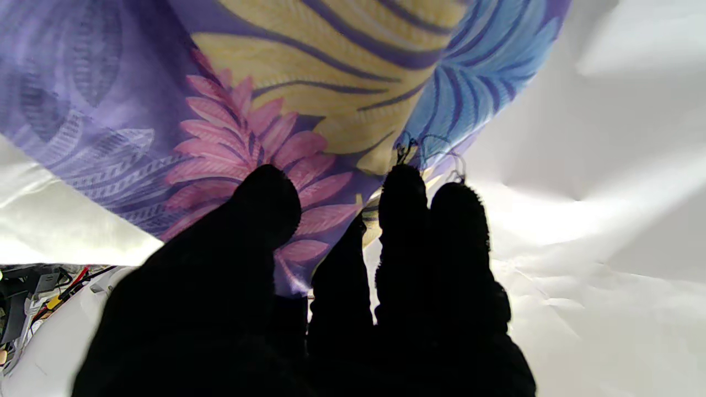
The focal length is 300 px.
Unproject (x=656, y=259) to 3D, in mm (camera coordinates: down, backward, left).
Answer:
(83, -500, -523)

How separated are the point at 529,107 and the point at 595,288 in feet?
1.237

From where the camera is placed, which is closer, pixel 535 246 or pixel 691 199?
pixel 691 199

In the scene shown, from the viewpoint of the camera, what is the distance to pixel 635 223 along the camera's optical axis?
0.516m

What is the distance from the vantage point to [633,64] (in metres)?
0.472

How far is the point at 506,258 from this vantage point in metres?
0.690

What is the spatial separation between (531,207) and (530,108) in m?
0.192

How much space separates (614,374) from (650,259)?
9.09 inches

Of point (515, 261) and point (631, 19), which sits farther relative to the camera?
point (515, 261)

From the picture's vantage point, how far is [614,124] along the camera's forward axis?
19.69 inches

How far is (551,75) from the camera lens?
545 millimetres

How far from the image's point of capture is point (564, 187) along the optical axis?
0.555m

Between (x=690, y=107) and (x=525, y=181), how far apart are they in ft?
0.787

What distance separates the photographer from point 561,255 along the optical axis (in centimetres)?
61.8

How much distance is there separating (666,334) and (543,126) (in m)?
0.403

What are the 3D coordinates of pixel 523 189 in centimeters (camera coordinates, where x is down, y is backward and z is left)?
(-4.2, -59.4, -35.1)

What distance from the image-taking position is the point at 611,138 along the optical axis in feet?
1.654

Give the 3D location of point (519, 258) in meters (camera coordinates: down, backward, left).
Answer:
(0.108, -0.673, -0.387)

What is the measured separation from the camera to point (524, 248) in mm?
656

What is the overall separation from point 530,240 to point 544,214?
71mm

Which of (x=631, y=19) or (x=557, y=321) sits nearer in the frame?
(x=631, y=19)
